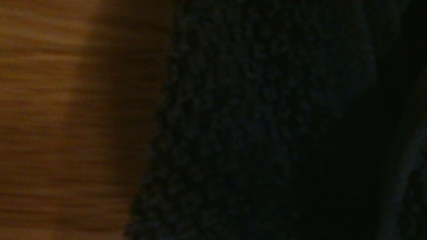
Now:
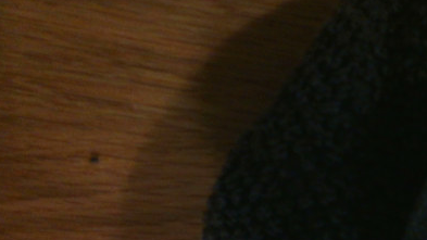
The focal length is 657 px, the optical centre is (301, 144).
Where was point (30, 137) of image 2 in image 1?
out of view
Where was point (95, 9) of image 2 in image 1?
out of view
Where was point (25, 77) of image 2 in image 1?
out of view
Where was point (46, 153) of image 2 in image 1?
out of view
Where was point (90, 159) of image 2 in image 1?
out of view
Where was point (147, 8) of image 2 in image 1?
out of view
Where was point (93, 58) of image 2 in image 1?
out of view
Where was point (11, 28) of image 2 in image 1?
out of view
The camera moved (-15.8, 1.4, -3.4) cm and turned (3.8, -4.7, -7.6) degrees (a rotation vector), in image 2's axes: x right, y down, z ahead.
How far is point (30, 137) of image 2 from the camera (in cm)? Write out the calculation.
Match in image 1: out of view, so can't triangulate
Depth by eye ≈ 17.8 cm
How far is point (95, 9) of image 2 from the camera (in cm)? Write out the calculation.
Match in image 1: out of view, so can't triangulate
Depth by eye ≈ 18.2 cm
